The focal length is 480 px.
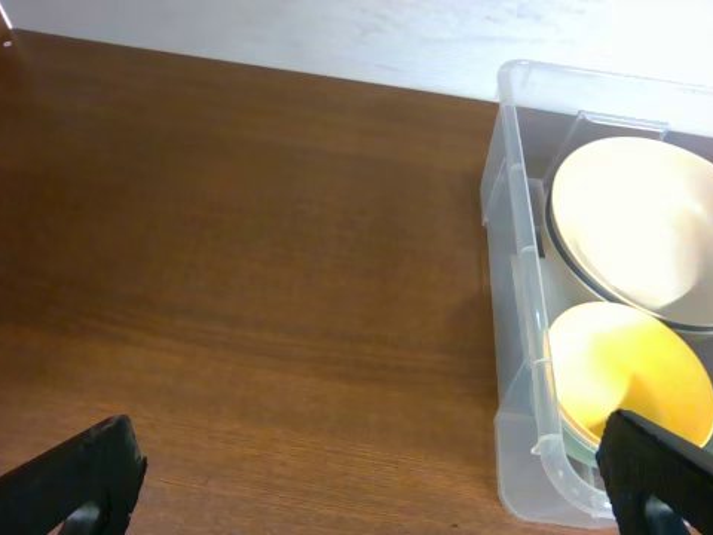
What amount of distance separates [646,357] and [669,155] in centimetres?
21.9

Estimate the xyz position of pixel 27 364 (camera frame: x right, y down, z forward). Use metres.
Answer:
(-0.257, 0.076, 0.386)

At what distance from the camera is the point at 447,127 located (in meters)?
0.60

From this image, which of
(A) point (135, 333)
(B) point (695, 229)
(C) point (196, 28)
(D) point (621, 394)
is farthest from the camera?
(C) point (196, 28)

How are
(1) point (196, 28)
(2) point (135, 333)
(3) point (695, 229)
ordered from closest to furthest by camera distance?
(2) point (135, 333) < (3) point (695, 229) < (1) point (196, 28)

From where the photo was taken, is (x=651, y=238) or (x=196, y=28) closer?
(x=651, y=238)

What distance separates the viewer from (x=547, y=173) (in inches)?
20.92

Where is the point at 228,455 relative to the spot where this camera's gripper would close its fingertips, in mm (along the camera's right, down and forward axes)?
(-96, 103, 258)

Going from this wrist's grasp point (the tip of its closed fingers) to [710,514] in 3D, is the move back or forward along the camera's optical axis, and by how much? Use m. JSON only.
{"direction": "back", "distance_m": 0.031}

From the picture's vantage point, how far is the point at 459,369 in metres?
0.41

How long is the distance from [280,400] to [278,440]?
0.03 meters

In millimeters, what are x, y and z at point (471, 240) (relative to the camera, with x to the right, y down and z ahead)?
(119, -28, 492)

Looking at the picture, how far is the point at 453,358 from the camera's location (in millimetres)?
410

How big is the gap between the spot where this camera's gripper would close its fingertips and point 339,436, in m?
0.29

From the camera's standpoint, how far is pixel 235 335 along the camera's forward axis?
411 millimetres

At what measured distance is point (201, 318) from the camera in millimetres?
419

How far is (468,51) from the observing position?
0.60 m

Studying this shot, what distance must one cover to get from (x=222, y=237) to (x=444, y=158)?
10.64 inches

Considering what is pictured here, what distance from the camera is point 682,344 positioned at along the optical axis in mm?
347

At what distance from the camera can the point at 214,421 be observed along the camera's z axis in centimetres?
36.8

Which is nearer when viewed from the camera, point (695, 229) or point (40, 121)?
point (695, 229)

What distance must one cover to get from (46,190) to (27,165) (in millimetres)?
48

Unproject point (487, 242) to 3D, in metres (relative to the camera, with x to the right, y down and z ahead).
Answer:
(0.133, -0.025, 0.482)

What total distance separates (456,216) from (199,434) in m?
0.32

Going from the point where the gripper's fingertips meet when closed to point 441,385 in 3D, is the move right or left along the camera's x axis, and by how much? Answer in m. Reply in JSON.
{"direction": "right", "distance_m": 0.068}

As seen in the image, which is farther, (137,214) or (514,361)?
(137,214)

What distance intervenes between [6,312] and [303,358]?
252mm
